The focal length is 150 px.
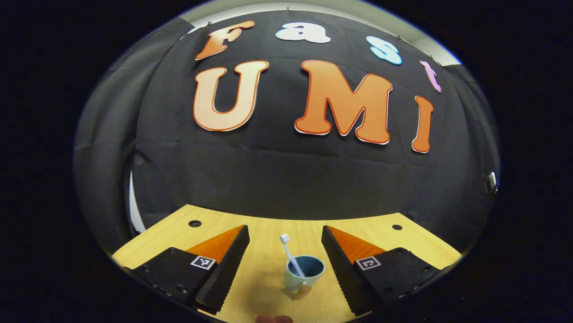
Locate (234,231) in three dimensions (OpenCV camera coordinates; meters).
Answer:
(-0.055, 0.082, 0.131)

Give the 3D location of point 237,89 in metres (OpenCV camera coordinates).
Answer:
(-0.177, -0.306, 0.432)

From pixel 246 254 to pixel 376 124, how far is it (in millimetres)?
682

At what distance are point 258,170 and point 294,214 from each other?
25.3 cm

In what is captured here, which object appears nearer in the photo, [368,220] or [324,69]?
[324,69]

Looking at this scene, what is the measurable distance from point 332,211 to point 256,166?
0.384 metres

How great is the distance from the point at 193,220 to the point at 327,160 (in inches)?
23.29

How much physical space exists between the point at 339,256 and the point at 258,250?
0.365m

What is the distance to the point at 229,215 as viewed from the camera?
1.784ft

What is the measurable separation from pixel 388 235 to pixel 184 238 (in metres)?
0.766

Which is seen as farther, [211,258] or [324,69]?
[324,69]

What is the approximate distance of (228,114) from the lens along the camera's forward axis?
0.453 meters

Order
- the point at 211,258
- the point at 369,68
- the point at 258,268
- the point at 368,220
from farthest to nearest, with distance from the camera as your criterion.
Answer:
the point at 368,220 > the point at 369,68 > the point at 258,268 > the point at 211,258

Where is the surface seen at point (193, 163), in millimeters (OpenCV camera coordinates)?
(-373, -3, 494)

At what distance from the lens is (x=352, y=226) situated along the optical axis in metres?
0.512

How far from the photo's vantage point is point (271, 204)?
0.544 metres

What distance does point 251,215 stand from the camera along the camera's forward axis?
560mm

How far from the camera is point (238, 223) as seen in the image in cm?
49.7

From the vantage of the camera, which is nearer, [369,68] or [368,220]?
[369,68]

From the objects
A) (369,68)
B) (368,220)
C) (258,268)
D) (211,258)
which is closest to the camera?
(211,258)

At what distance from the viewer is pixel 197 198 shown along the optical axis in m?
0.530

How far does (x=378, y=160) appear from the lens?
0.508m

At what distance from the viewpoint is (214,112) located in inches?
17.68
